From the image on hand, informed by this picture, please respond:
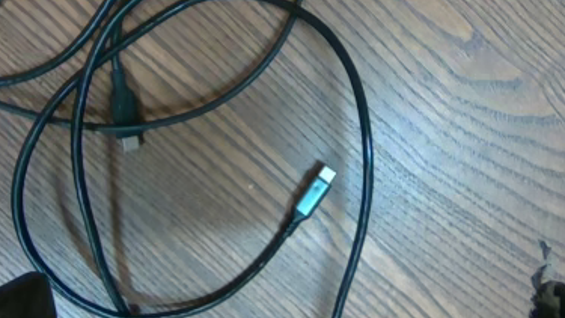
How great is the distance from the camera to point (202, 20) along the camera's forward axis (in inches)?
9.87

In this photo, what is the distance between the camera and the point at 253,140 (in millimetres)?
260

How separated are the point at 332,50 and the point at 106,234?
0.153 m

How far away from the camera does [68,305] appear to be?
0.264 m

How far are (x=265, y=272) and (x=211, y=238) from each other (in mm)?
34

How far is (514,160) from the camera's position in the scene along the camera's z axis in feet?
0.894

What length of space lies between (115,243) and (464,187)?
0.192 metres

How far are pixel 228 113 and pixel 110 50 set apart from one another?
0.067 m

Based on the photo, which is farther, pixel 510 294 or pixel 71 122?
pixel 510 294

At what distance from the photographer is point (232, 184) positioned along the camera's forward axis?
26.2cm

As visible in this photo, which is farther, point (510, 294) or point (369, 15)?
point (510, 294)

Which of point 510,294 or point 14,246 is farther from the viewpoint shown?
point 510,294

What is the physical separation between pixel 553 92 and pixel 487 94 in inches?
1.57

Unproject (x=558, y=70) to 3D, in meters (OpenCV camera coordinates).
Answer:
(0.156, -0.050, 0.269)

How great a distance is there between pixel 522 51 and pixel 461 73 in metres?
0.037

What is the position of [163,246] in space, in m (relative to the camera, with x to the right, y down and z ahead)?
(-0.063, 0.046, 0.264)

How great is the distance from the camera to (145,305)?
267 mm

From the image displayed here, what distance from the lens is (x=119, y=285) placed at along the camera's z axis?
26.5cm

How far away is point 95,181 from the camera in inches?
10.14

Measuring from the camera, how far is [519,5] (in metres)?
0.263

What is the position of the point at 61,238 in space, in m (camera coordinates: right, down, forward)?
(-0.115, 0.041, 0.259)
